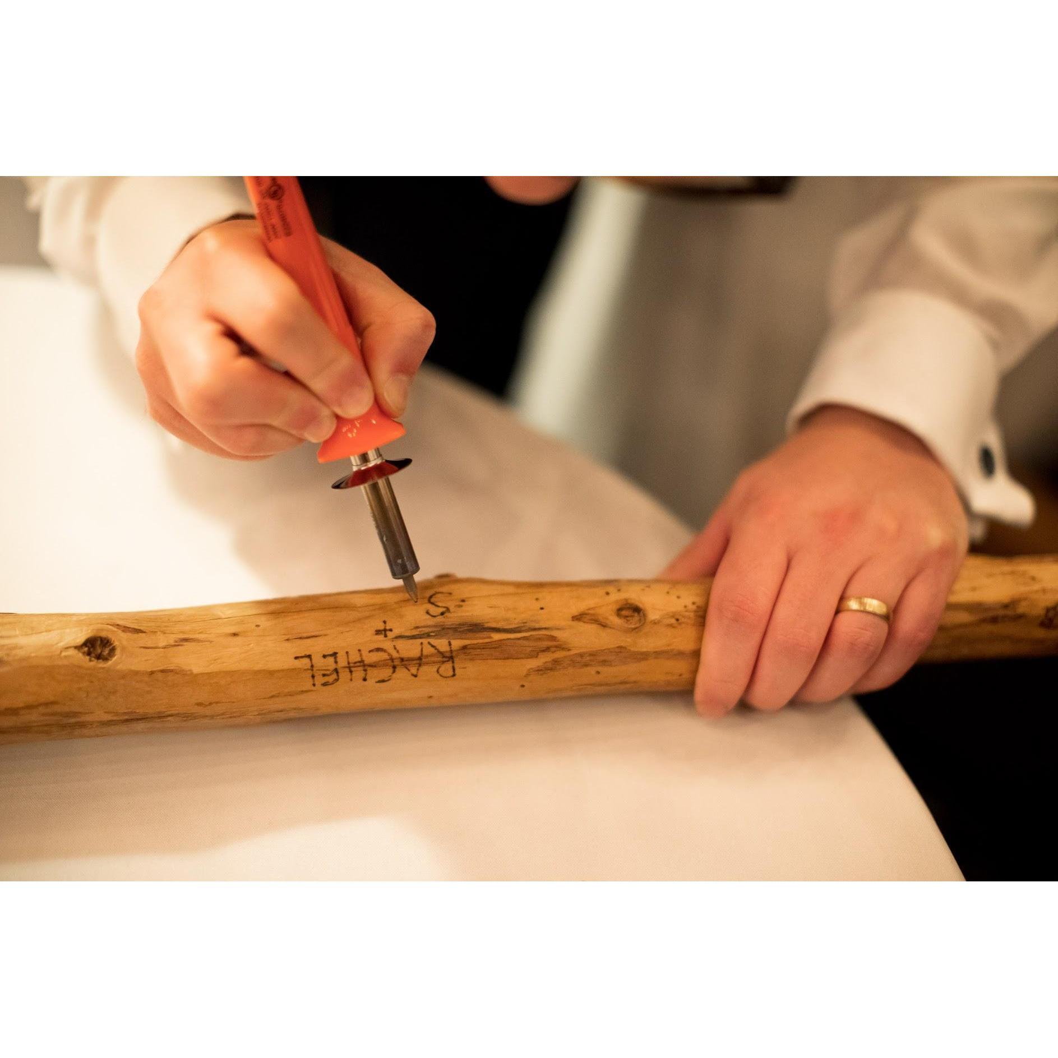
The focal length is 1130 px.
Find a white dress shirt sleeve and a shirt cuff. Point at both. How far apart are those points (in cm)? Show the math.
White dress shirt sleeve: pixel (127, 230), depth ≈ 41.2 cm
Shirt cuff: pixel (922, 389), depth ≈ 43.1 cm
Offset across the image ≈ 30.0 cm
Depth offset = 43.1 - 41.2 = 1.9 cm
Straight-line distance = √(offset across the image² + depth offset²) = √(30.0² + 1.9²) = 30.1 cm
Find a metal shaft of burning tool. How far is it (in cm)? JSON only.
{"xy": [389, 525], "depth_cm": 36.2}
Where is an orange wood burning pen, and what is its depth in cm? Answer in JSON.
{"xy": [329, 304], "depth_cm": 32.0}
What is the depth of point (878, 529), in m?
0.394
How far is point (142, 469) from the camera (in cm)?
42.5
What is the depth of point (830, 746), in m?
0.398
